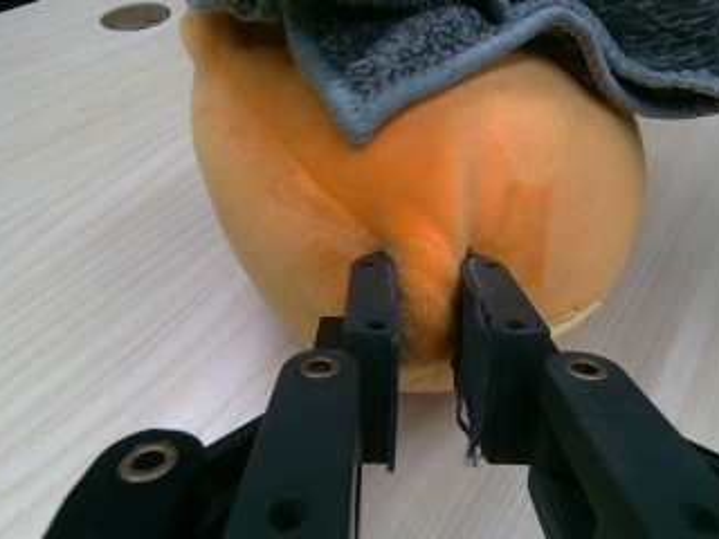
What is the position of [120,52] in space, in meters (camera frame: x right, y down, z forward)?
(-0.159, -0.144, 0.327)

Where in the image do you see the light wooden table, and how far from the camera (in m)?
(41,259), 0.208 m

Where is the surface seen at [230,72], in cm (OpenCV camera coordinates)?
(-2.8, -4.3, 10.8)

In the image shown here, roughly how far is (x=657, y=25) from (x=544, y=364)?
10.3 cm

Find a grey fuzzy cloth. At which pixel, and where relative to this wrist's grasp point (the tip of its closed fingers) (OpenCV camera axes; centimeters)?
(419, 46), offset (-0.2, -5.7, -0.4)

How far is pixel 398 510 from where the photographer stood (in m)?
0.141

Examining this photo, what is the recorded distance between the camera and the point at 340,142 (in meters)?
0.107

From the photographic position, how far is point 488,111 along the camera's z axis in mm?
110

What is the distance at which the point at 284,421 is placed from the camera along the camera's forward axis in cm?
6.0

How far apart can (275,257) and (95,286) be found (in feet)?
0.421

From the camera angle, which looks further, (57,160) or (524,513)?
(57,160)

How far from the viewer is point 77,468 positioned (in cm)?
15.1

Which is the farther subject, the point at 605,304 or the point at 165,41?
the point at 165,41

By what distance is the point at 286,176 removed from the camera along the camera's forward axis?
0.099 m

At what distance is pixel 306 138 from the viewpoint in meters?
0.098

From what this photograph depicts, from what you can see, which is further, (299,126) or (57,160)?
(57,160)

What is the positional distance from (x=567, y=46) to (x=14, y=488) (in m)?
0.192

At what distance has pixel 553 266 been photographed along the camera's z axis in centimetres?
10.3

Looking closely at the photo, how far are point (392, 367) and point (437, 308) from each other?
22 millimetres

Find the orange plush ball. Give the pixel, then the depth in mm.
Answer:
[410, 192], 93 mm
